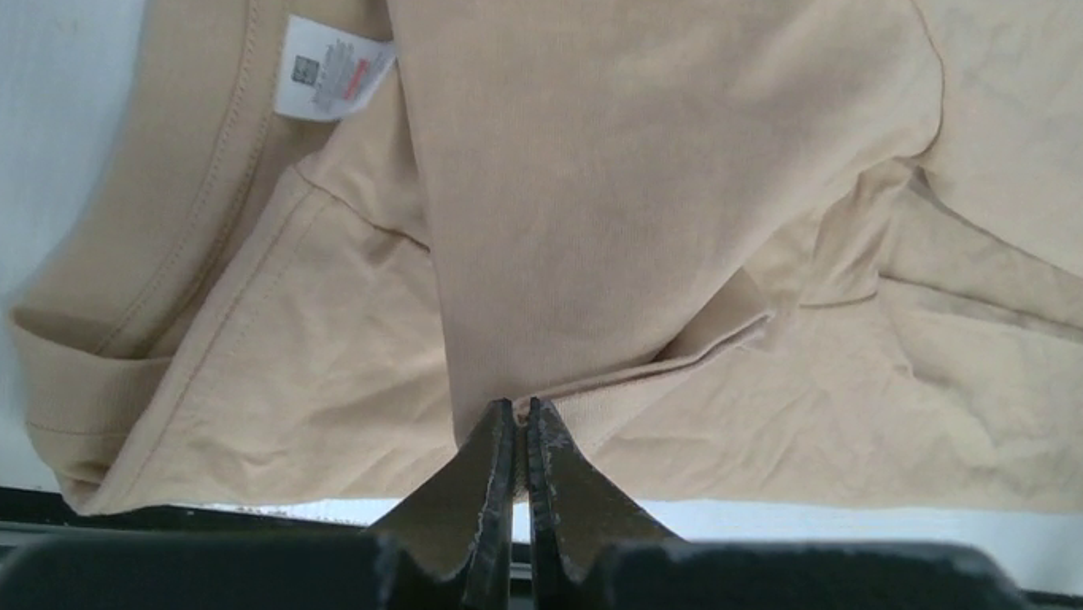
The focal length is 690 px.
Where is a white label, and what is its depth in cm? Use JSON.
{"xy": [335, 64], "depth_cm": 17.5}
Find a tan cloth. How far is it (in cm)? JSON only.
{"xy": [818, 132], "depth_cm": 21.2}
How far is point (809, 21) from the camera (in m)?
0.21
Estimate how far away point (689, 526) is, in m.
0.30
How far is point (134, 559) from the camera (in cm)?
3.3
